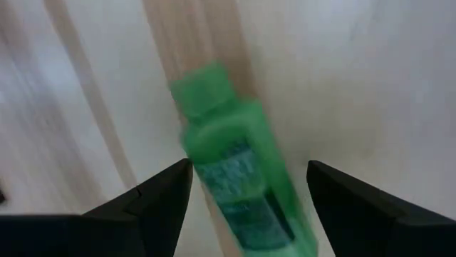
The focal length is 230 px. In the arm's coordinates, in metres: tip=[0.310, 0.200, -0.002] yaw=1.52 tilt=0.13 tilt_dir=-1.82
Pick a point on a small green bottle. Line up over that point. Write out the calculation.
Small green bottle: at (239, 178)
Going straight down, the gripper lands at: (250, 168)
Offset right in the image ≈ -0.004 m
Offset up in the image ≈ 0.003 m
Image right, in the arm's axes = (cos(yaw), sin(yaw)) = (cos(1.52), sin(1.52)) = (0.051, 0.999)
Image up, in the arm's axes = (-sin(yaw), cos(yaw)) = (-0.999, 0.051)
Move = offset right · image right + offset up · image up = -0.004 · (0.051, 0.999) + 0.003 · (-0.999, 0.051) = (-0.003, -0.004) m
Goal = tip + move = (0.310, 0.200) + (-0.003, -0.004) = (0.307, 0.196) m
Length of the move = √((-0.003)² + (-0.004)²) = 0.005 m
Already lined up (within 0.02 m)? 0.005 < 0.02, so yes
